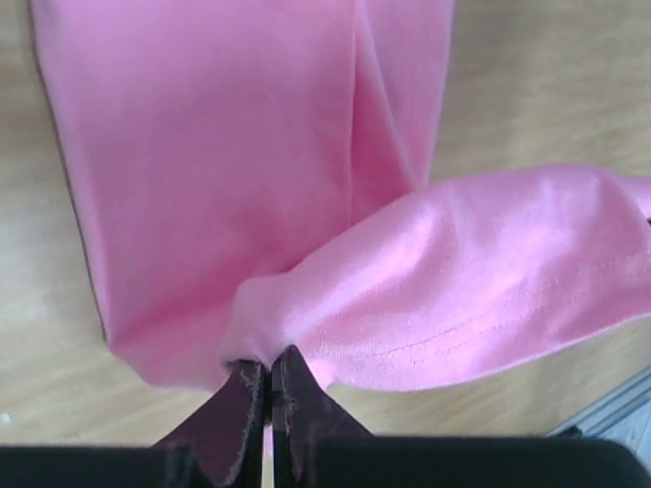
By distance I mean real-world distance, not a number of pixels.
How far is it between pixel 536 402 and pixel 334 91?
1.366 feet

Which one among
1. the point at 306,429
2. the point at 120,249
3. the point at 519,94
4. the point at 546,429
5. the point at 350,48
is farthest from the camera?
the point at 546,429

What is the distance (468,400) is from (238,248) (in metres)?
0.29

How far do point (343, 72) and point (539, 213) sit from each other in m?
0.12

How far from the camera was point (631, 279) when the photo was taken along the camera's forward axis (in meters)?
0.21

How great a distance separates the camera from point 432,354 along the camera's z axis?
183mm

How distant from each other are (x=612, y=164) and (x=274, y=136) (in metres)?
0.33

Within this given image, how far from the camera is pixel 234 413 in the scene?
0.301 feet

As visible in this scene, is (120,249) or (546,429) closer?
(120,249)

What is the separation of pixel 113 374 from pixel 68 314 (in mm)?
41

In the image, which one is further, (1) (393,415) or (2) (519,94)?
(1) (393,415)

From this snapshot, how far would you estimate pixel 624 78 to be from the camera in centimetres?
43.2

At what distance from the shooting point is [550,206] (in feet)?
0.61

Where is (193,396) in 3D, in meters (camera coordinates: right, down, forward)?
(-0.070, 0.081, 0.293)

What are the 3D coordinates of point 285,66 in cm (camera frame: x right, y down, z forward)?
(-1.8, -7.7, 25.2)

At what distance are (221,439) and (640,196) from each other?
0.601ft

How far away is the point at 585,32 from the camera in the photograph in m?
0.38

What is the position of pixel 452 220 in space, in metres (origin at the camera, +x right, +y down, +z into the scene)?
(0.036, -0.006, 0.166)

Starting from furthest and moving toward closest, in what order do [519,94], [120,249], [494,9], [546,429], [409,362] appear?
1. [546,429]
2. [519,94]
3. [494,9]
4. [120,249]
5. [409,362]

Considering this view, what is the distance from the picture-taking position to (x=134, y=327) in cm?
25.1

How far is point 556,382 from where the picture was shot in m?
0.57

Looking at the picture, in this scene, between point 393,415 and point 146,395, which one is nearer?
point 146,395

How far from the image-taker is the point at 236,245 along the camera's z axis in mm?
268
